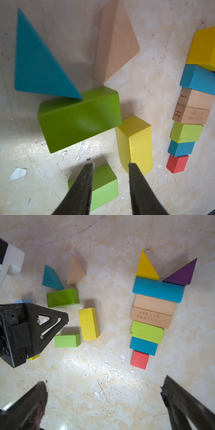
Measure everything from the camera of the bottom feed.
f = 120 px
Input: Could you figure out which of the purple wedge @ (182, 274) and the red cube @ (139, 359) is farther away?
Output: the red cube
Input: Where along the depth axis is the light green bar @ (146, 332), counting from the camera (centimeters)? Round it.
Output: 24 cm
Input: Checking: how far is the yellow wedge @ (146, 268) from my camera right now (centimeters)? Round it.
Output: 22 cm
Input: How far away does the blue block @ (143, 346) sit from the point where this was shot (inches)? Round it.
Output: 9 in
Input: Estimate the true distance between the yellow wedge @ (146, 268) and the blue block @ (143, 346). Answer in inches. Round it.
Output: 5 in
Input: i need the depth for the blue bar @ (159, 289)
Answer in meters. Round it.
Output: 0.23 m
